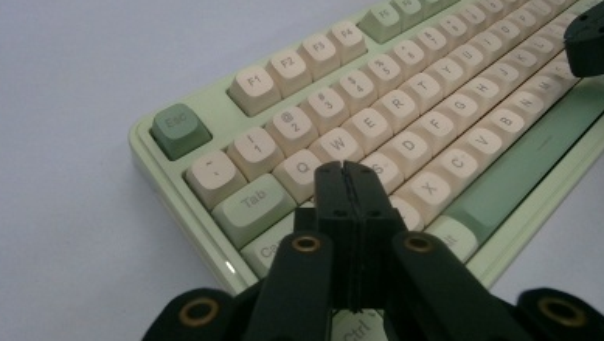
What is the depth value of point (480, 210)? Use inches. Number only.

5.1

Would you say point (207, 258) or point (165, 58) is farther from the camera?

point (165, 58)

From this vantage point, how far off is point (402, 320)? Use inches. Number only.

2.6

Could you estimate how far point (283, 90) is from the camera? Use inches. Number only.

6.1

What's the distance to point (488, 171) from the camera position? Use inches. Number only.

5.6

From where this photo was taken, how far away is point (485, 197)? Use inches. Number only.

5.2

How much is the distance from point (283, 90) to point (488, 171)? Use inches. Number only.

3.8

